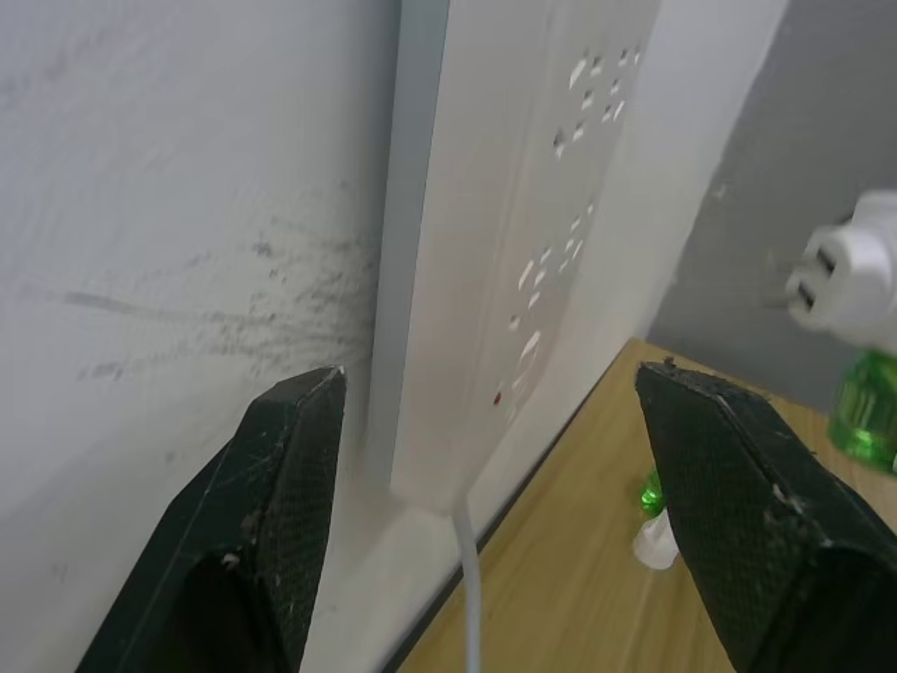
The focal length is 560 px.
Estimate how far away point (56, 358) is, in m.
0.077
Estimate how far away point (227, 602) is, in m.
0.060
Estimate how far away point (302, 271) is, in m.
0.108
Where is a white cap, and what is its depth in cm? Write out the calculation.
Pixel: (655, 547)
Endpoints: (647, 522), (661, 567)
Size in pixels = sqrt((661 - 647)**2 + (567 - 522)**2) = 47 px
True size ~ 2.9 cm
Depth = focal length * true size / size in pixels = 560 * 2.9 / 47 = 34.6 cm
